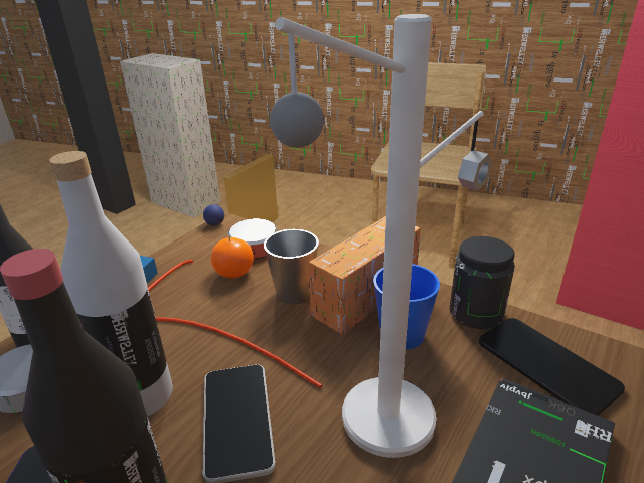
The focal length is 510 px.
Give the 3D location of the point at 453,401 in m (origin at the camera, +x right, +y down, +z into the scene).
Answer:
(0.150, 0.184, 0.581)

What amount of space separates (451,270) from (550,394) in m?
1.853

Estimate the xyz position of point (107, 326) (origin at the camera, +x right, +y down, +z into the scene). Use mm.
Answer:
(-213, 84, 499)

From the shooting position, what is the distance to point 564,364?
61.5cm

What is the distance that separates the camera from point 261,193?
2.690 metres

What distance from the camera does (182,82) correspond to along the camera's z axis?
2575 millimetres

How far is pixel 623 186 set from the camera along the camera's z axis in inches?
71.61

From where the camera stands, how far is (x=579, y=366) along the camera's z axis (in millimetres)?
612

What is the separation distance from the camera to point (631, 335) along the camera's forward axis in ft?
6.544

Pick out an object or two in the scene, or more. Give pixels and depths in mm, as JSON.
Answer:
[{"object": "bottle", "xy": [76, 386], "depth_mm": 326}, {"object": "phone", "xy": [551, 366], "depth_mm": 613}, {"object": "cup", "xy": [291, 268], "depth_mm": 696}]

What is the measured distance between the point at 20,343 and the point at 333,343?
15.96 inches

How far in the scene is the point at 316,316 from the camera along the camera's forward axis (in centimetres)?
70.7

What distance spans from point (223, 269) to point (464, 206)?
6.874 ft

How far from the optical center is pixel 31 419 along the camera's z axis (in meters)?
0.331

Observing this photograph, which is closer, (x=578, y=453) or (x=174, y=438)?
(x=578, y=453)

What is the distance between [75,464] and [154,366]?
0.216 m

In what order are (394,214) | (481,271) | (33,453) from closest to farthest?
(394,214)
(33,453)
(481,271)

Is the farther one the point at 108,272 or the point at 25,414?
the point at 108,272
